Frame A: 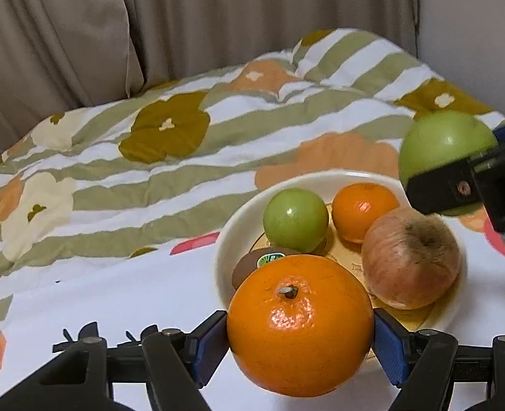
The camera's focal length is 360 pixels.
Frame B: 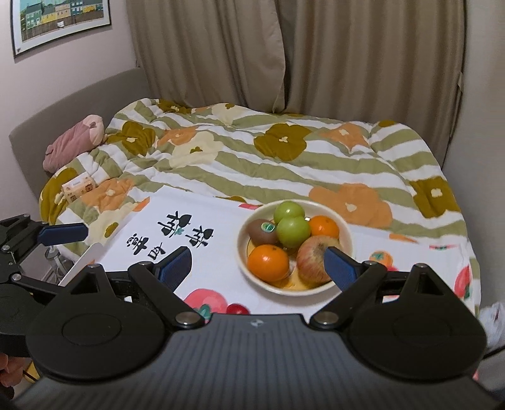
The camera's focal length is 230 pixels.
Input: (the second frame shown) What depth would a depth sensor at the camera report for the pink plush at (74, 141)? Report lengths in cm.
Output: 90.9
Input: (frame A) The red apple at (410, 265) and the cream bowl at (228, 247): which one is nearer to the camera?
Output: red apple
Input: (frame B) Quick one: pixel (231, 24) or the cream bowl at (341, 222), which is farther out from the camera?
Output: pixel (231, 24)
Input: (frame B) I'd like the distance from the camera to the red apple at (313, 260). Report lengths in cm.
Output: 30.5
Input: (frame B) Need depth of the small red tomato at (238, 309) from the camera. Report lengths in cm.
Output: 29.7
